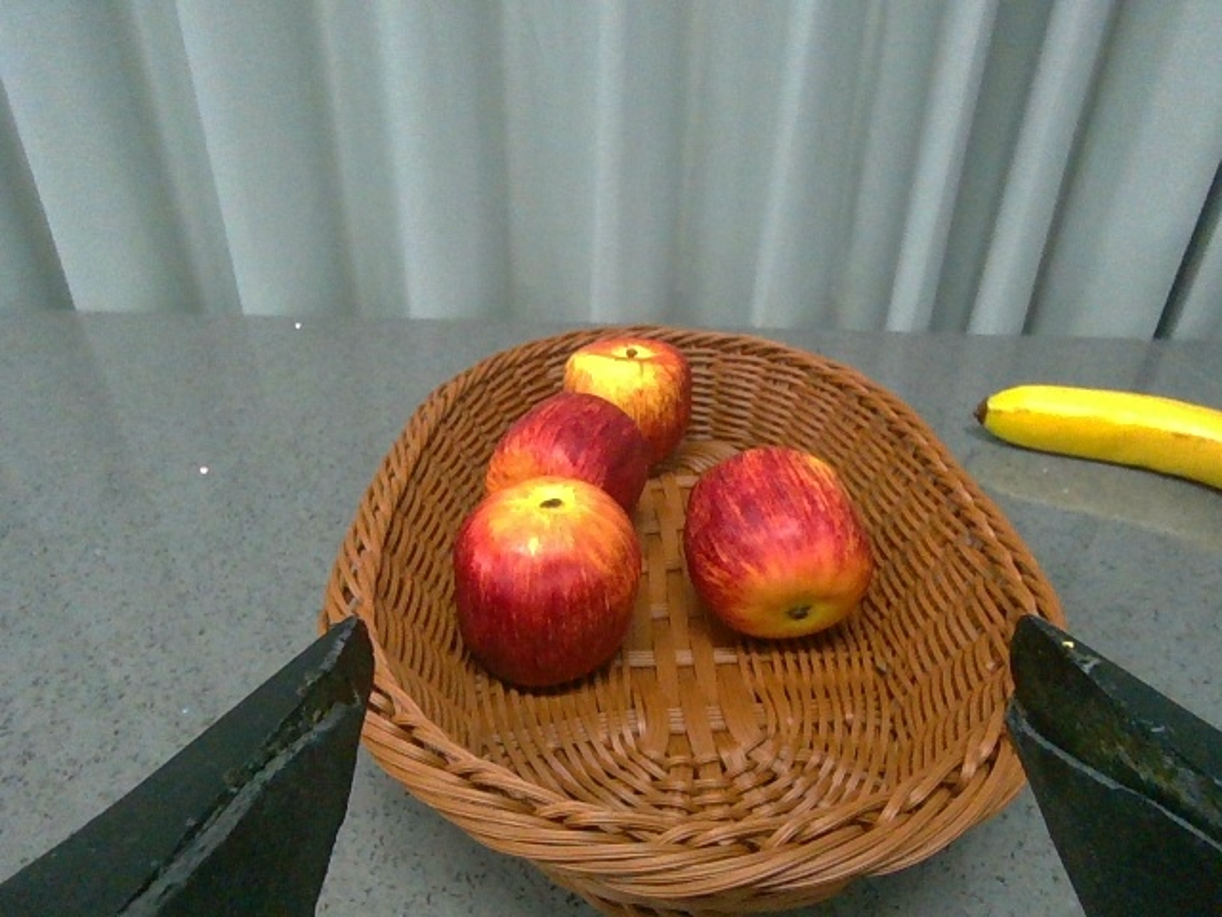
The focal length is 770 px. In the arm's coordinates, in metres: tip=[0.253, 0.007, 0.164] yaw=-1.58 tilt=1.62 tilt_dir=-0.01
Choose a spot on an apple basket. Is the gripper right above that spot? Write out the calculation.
Apple basket: at (476, 803)
Spot straight below the gripper: below the picture
Offset right in the picture ≈ -0.037 m
Offset up in the picture ≈ 0.038 m
Picture right, in the arm's axes = (cos(yaw), sin(yaw)) = (cos(-1.58), sin(-1.58)) = (-0.009, -1.000)
Picture up, in the arm's axes = (-sin(yaw), cos(yaw)) = (1.000, -0.009)
Move = offset right × picture right + offset up × picture up = -0.037 × (-0.009, -1.000) + 0.038 × (1.000, -0.009) = (0.038, 0.037) m
Target = tip + move = (0.253, 0.007) + (0.038, 0.037) = (0.291, 0.044) m
Distance to move = √(0.038² + 0.037²) = 0.053 m
Lined up (within 0.02 m)? 0.053 ≥ 0.02, so no
